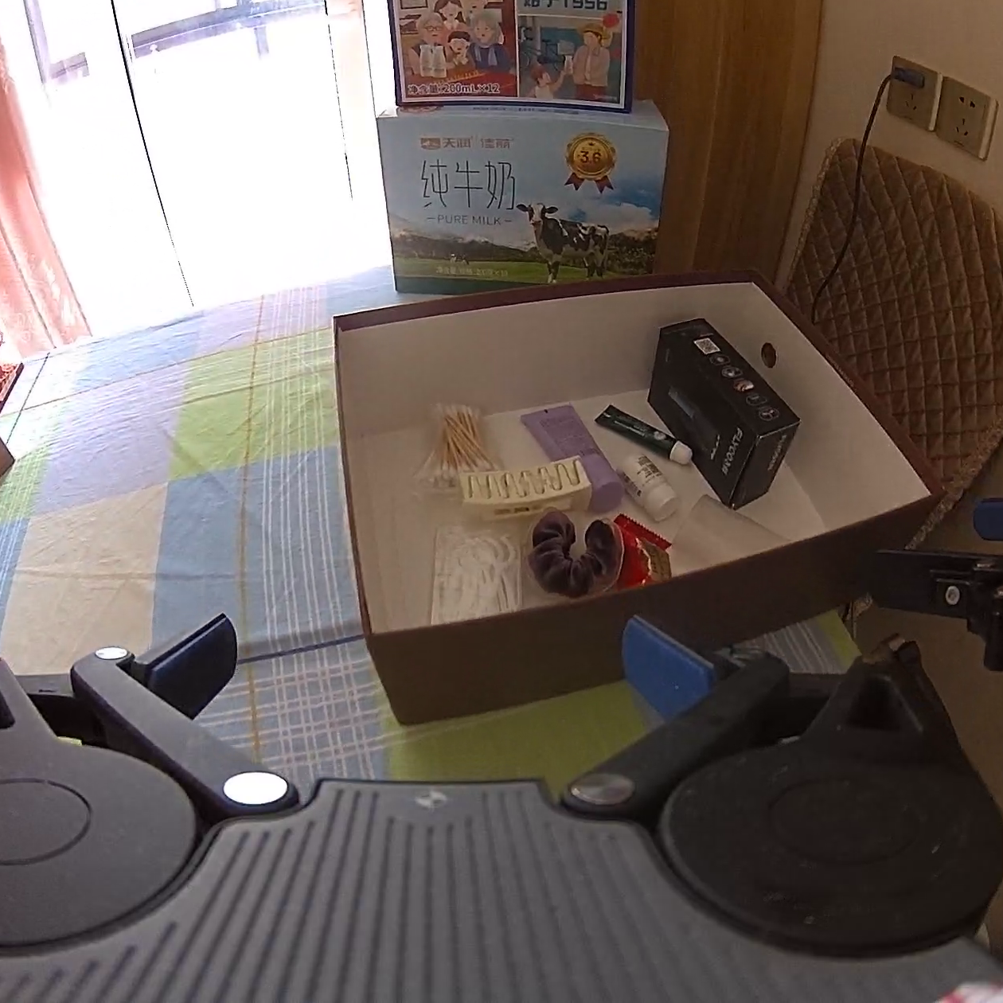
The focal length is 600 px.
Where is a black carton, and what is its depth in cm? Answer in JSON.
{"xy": [709, 397], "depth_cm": 39.7}
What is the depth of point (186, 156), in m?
1.394
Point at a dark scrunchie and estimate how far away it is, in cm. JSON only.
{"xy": [563, 573], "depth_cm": 35.1}
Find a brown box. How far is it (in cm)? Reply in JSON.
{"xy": [855, 487], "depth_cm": 34.8}
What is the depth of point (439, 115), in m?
0.484
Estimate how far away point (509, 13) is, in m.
0.420
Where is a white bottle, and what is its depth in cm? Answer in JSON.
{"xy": [647, 487], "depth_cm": 40.2}
